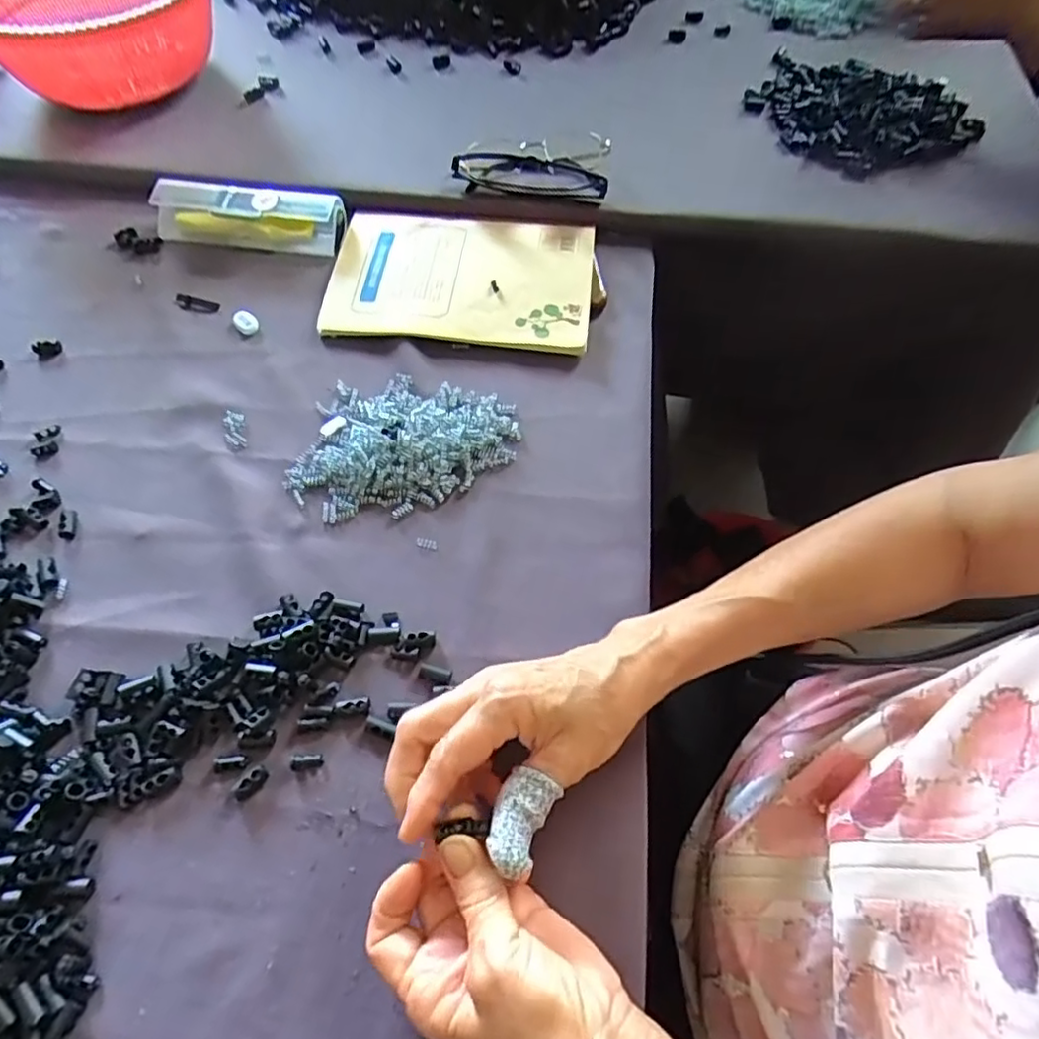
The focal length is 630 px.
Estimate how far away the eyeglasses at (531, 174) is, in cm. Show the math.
Opposite edges: (450, 165), (607, 177)
Actual span ≈ 13.4 cm
Span in the image = sqrt((607 - 450)^2 + (177 - 165)^2) = 157 px
Distance from the camera = focal length * actual span / span in the image = 630 * 13.4 / 157 = 53.8 cm
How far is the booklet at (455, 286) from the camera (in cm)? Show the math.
Opposite edges: (330, 273), (592, 295)
Actual span ≈ 21.0 cm
Span in the image = sqrt((592 - 330)^2 + (295 - 273)^2) = 263 px
Distance from the camera = focal length * actual span / span in the image = 630 * 21.0 / 263 = 50.3 cm
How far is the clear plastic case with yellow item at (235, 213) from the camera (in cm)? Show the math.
Opposite edges: (149, 204), (345, 223)
Actual span ≈ 16.5 cm
Span in the image = sqrt((345 - 149)^2 + (223 - 204)^2) = 197 px
Distance from the camera = focal length * actual span / span in the image = 630 * 16.5 / 197 = 52.8 cm
